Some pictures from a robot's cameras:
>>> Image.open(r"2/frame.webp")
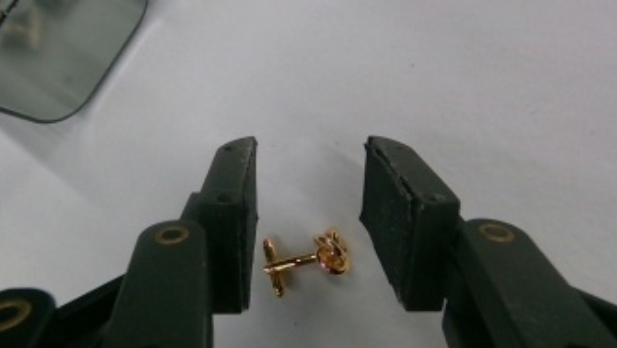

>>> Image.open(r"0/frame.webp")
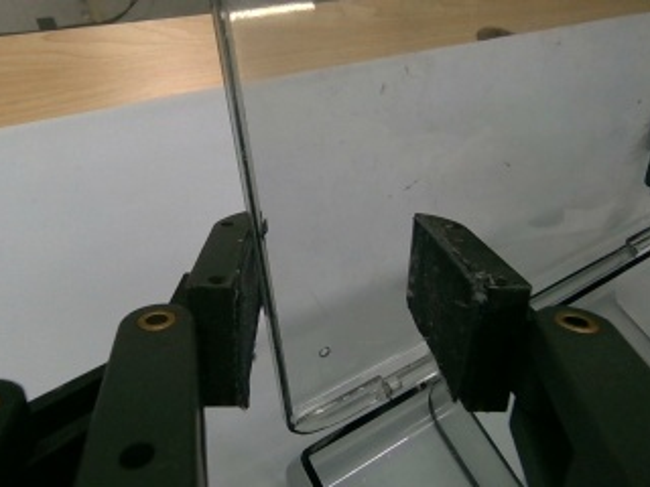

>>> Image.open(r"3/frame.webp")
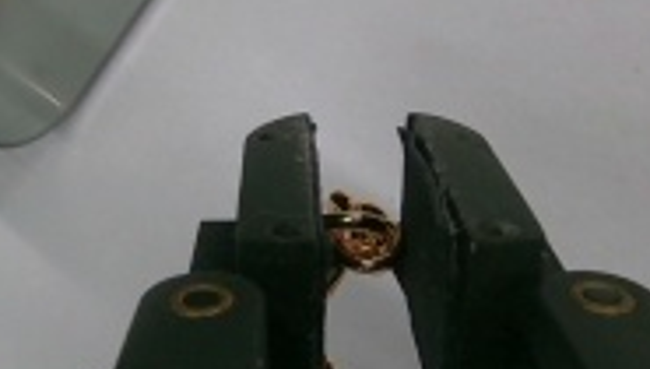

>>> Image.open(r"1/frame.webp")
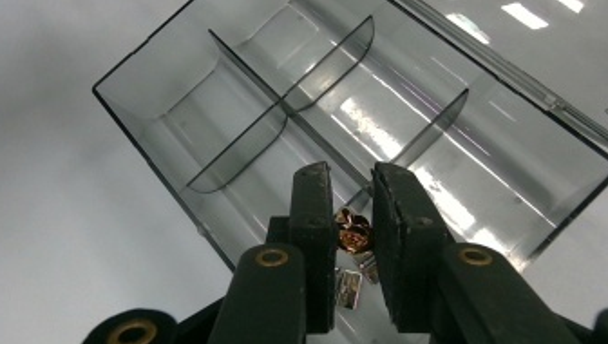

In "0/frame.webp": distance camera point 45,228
0.182 metres
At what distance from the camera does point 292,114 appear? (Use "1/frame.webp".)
0.190 metres
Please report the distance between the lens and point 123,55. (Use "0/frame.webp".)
0.268 metres
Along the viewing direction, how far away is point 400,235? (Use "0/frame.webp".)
0.101 metres
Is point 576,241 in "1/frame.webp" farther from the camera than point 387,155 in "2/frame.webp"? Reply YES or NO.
YES
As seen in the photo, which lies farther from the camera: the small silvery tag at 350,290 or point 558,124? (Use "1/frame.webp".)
The small silvery tag at 350,290
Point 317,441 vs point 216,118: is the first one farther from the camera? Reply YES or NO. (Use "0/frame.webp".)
NO
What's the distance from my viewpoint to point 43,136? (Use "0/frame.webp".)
0.207 metres
